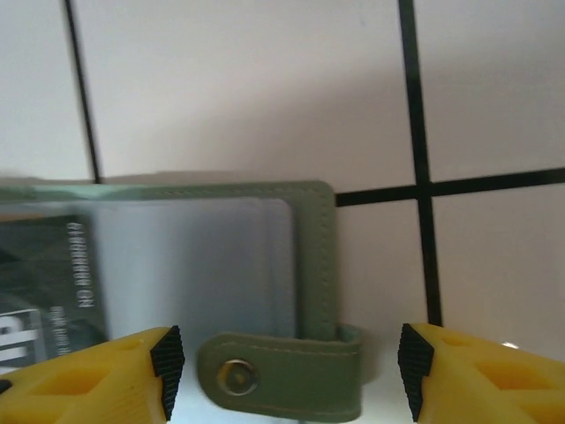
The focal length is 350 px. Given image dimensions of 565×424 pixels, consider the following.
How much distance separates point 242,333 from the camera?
96mm

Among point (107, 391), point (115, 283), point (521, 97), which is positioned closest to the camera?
point (107, 391)

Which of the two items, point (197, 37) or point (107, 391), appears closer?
point (107, 391)

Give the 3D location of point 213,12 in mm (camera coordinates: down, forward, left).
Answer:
(-58, 100, 20)

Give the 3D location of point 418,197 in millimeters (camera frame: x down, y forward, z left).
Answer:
(-5, 93, -36)

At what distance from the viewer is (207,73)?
10.2 centimetres

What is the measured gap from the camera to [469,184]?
0.090 m

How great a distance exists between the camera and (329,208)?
97 mm

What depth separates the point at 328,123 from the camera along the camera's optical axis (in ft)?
0.315

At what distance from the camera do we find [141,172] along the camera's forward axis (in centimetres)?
11.0

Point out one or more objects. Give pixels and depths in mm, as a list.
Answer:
- strap (265, 377): 91 mm

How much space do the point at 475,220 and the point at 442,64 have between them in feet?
0.134

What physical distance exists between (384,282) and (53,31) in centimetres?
13.0

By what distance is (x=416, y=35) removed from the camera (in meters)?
0.089

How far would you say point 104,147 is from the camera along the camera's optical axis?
113 mm

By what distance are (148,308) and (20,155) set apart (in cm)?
7.1

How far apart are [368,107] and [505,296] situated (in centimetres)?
6.2

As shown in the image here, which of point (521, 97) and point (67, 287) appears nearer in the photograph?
point (521, 97)
